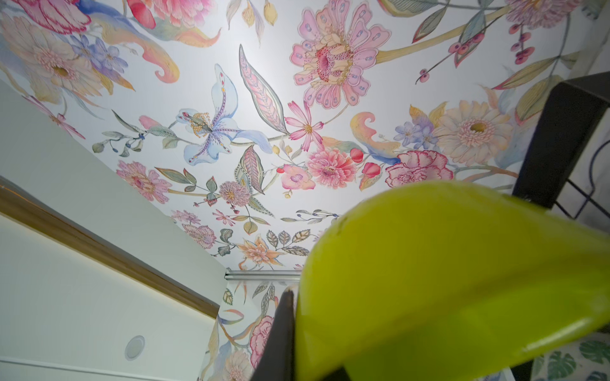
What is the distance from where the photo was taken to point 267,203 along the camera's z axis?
612mm

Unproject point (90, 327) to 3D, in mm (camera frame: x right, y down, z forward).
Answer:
(-1282, 851, 1324)

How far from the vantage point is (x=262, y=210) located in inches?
25.26

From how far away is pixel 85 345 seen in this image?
1295mm

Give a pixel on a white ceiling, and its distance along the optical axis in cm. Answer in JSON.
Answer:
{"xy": [66, 297], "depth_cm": 124.3}

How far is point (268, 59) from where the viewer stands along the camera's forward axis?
345 mm

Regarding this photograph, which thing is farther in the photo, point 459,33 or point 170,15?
point 170,15

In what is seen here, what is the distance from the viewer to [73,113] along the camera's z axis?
0.47 m

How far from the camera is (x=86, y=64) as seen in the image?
0.39 meters

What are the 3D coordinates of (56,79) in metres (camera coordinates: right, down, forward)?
(-0.473, -0.188, 0.419)

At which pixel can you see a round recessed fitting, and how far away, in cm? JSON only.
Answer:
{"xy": [134, 347], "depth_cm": 152.6}

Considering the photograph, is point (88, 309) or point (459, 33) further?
point (88, 309)

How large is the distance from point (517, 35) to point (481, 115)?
10.9 cm

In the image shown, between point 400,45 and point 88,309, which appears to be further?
point 88,309

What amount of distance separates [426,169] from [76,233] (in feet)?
6.05

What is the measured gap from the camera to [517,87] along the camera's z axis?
0.32 metres

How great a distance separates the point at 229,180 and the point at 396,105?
1.382ft

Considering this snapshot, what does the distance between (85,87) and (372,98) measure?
55.4 centimetres

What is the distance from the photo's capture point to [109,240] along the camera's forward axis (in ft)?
4.75

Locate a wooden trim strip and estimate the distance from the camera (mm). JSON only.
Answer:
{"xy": [109, 254], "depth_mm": 1431}
